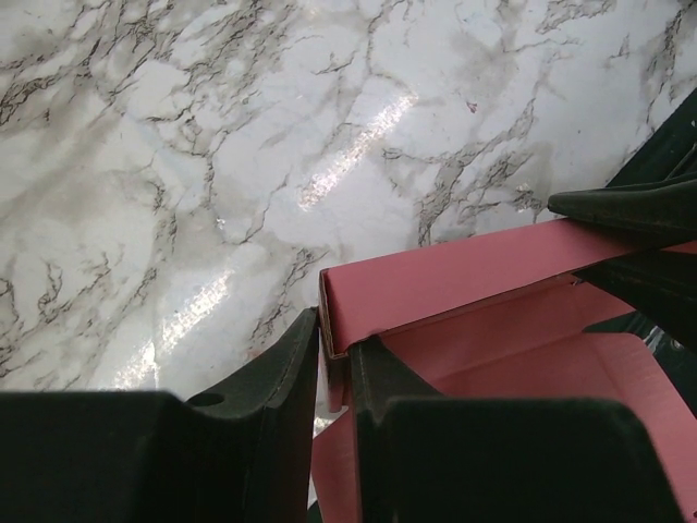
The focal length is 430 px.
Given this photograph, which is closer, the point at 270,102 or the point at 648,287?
the point at 648,287

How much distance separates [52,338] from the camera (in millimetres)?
250

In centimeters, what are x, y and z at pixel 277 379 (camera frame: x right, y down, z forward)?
(-1.5, 2.3, 8.5)

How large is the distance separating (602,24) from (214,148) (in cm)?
30.0

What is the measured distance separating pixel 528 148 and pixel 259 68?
0.193 m

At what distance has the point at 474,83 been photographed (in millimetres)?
299

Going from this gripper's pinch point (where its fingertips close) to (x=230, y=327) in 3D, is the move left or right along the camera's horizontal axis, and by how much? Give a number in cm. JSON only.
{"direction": "left", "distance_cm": 6.9}

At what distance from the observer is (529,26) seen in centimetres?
30.9

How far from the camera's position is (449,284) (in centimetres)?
11.1

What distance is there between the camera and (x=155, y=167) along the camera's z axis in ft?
0.873

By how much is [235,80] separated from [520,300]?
22.1cm

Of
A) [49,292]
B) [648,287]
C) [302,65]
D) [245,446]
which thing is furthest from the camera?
[302,65]

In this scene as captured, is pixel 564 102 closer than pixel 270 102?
No

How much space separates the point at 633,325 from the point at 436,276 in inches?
9.94

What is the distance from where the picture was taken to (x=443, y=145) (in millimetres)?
292

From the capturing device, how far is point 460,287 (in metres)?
0.110

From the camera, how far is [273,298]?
269mm

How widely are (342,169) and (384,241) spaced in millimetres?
55

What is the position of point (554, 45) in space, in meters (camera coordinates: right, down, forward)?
(0.149, -0.163, 0.310)

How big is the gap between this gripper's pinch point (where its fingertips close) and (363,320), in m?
0.044

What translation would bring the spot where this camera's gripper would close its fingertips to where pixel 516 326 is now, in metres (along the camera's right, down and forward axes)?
(0.083, 0.009, 0.047)

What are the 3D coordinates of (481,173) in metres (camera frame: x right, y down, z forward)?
(0.090, -0.064, 0.294)

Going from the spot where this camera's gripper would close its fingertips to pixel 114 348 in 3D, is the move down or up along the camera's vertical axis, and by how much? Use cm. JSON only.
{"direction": "down", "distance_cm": 3.0}

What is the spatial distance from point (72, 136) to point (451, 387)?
26.5 centimetres

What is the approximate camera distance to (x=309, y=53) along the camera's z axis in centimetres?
28.5

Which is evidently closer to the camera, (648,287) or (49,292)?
(648,287)

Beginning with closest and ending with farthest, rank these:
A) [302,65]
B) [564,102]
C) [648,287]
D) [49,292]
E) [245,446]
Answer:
1. [245,446]
2. [648,287]
3. [49,292]
4. [302,65]
5. [564,102]
